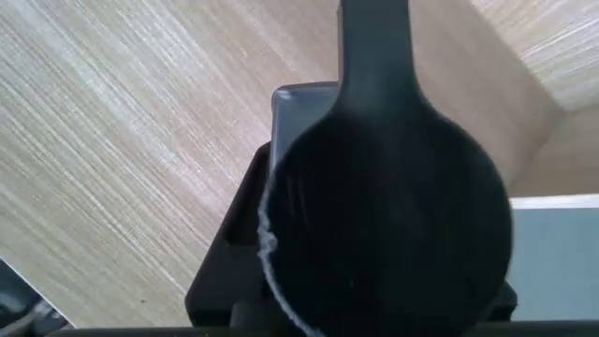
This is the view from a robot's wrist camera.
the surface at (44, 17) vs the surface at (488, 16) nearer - The surface at (44, 17).
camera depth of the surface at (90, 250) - 8.8 inches.
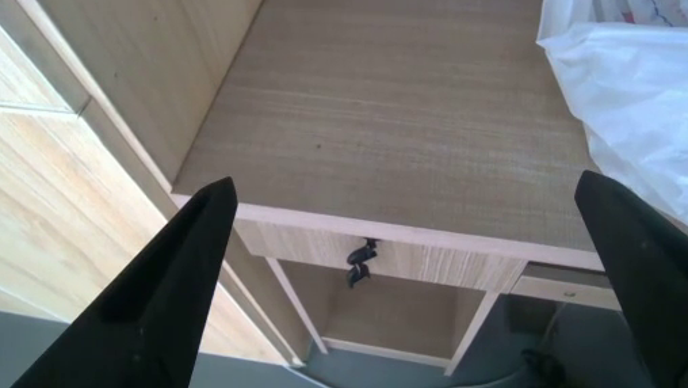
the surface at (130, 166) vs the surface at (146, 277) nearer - The surface at (146, 277).
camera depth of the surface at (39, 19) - 9.5 inches.
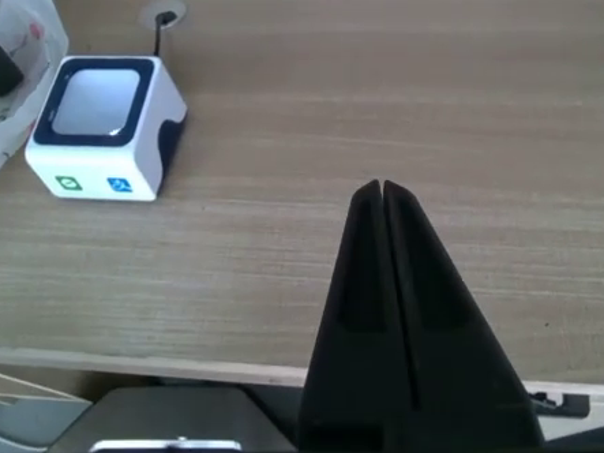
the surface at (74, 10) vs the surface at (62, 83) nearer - The surface at (62, 83).
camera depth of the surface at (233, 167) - 15.9 inches.
